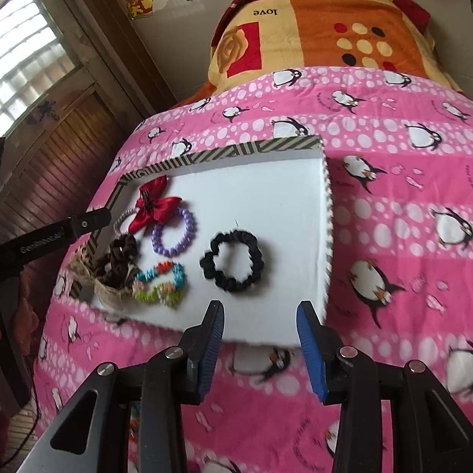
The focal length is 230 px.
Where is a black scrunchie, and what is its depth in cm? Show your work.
Location: (225, 283)
Endpoints: (203, 271), (260, 252)
Span in the image = √((260 − 203)² + (271 − 252)²) = 60 px
True span ≈ 5.9 cm
Depth = focal length × true span / span in the image = 230 × 5.9 / 60 = 22.6 cm
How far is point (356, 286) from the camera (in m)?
0.192
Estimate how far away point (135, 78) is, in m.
0.528
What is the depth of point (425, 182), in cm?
21.2
